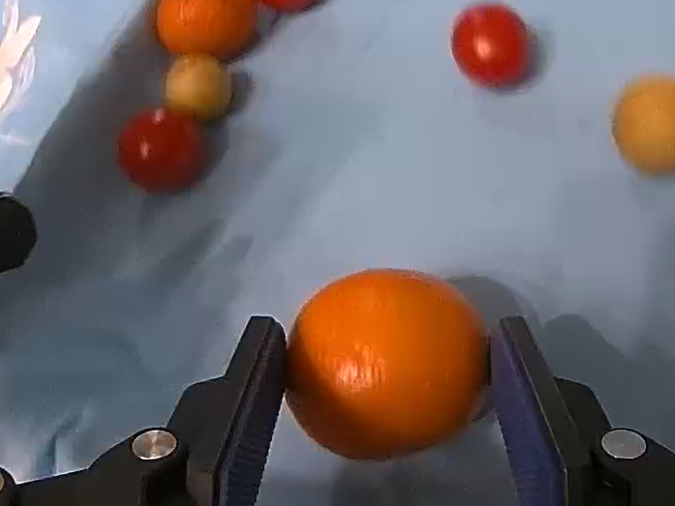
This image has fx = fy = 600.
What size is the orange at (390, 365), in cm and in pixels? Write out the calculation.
Actual span ≈ 3.7 cm
Endpoints: (287, 365), (489, 365)
Span in pixels = 489 - 287 = 202 px
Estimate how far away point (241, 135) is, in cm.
21.1
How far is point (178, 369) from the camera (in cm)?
16.4
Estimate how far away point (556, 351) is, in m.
0.139
